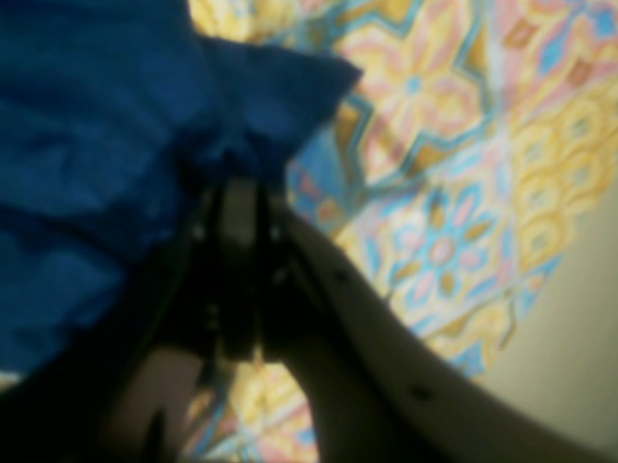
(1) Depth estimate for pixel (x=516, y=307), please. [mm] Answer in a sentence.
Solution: The distance between the lens and pixel (x=516, y=307) is 285 mm.
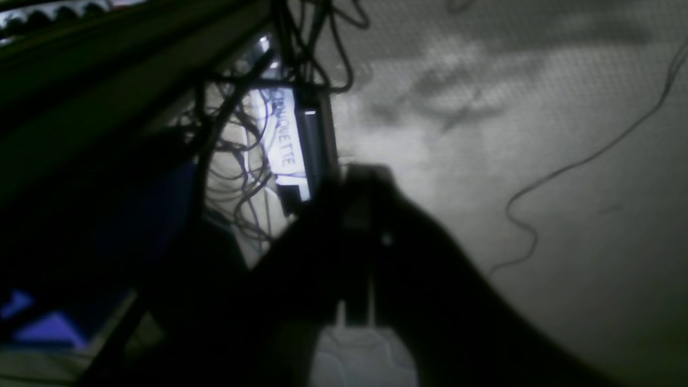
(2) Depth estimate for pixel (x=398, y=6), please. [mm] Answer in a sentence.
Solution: The distance between the lens and pixel (x=398, y=6) is 377 mm.
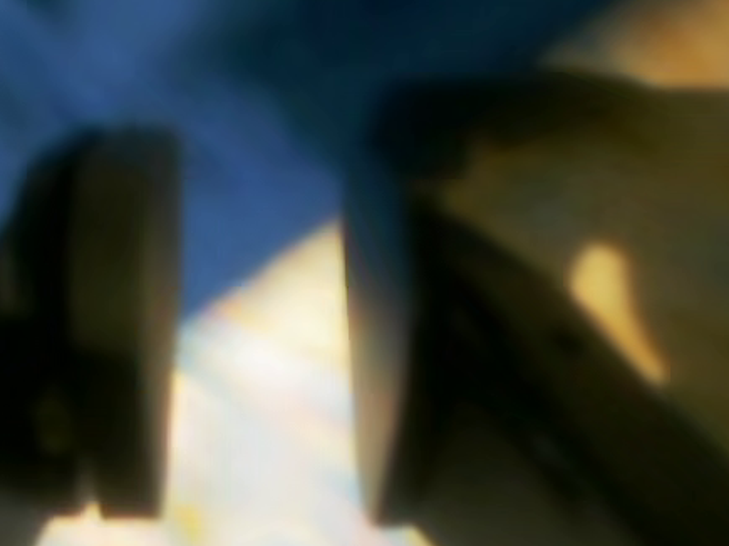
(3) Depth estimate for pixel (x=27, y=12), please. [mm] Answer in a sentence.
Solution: The distance between the lens and pixel (x=27, y=12) is 192 mm.
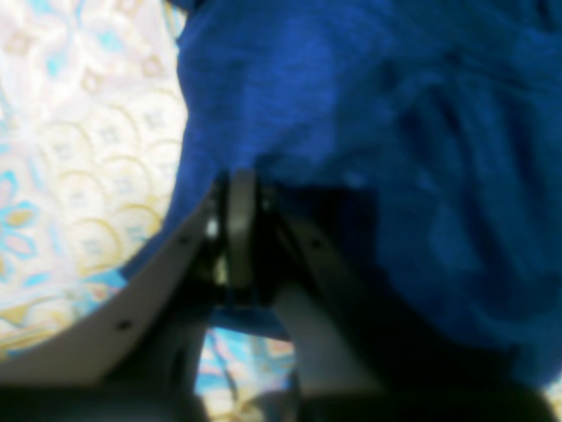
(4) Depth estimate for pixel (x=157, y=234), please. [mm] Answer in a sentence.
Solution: The distance between the lens and pixel (x=157, y=234) is 177 mm.
